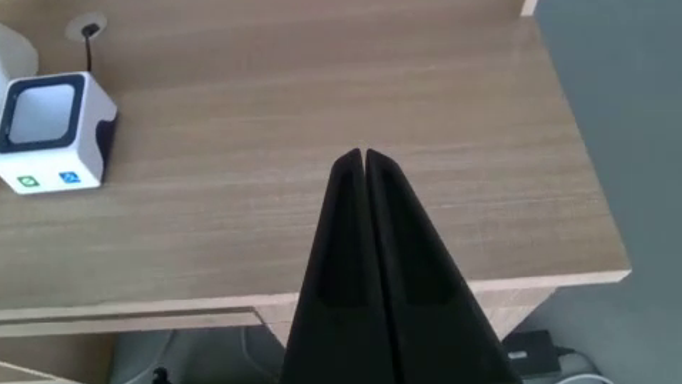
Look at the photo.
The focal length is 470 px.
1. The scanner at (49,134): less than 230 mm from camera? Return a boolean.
false
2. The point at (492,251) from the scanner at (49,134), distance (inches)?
Approximately 17.4 in.
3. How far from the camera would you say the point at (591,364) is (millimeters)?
I'd say 1029 mm.
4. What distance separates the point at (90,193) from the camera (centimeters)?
46.8 cm from the camera.
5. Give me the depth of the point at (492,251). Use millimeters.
Estimated at 426 mm.
